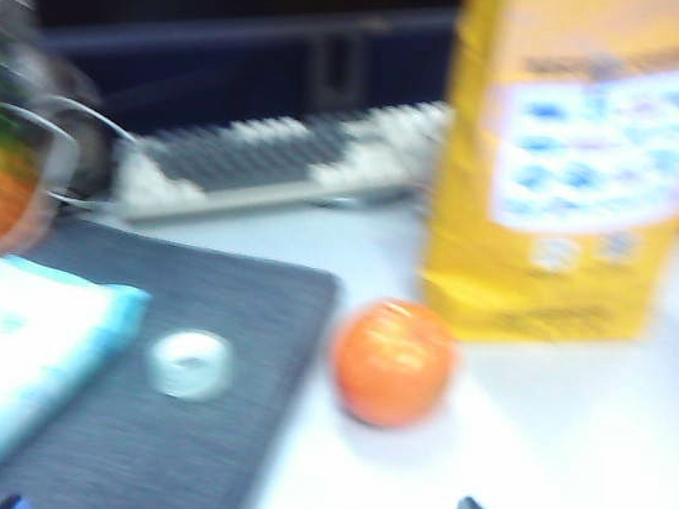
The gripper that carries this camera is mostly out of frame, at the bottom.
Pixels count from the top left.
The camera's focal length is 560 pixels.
- range to the orange @ (395, 352): 315 mm.
- required lateral move for the orange @ (395, 352): Right.
